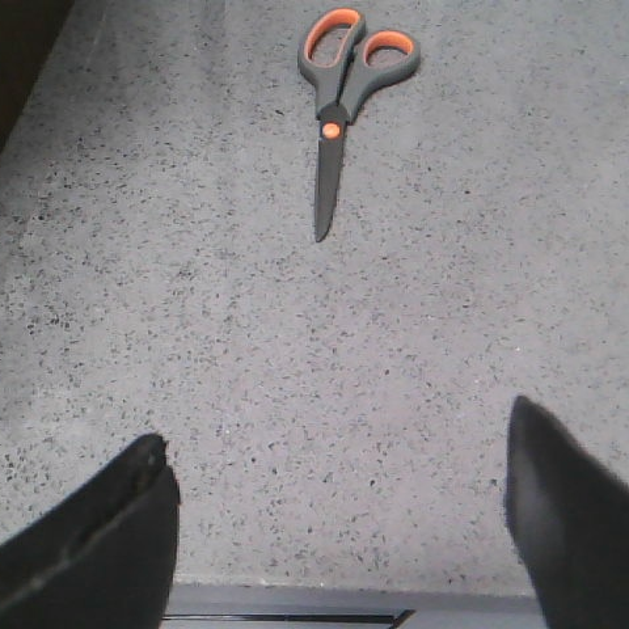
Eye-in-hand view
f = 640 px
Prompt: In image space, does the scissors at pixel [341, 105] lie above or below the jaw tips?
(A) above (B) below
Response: (A) above

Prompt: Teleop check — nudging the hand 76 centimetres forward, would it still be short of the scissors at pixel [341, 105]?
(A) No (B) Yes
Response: (A) No

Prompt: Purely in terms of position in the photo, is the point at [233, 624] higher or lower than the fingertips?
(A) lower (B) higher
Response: (A) lower

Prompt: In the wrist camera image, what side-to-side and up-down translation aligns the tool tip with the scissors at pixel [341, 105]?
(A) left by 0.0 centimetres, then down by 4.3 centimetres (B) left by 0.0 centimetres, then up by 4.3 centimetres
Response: (B) left by 0.0 centimetres, then up by 4.3 centimetres

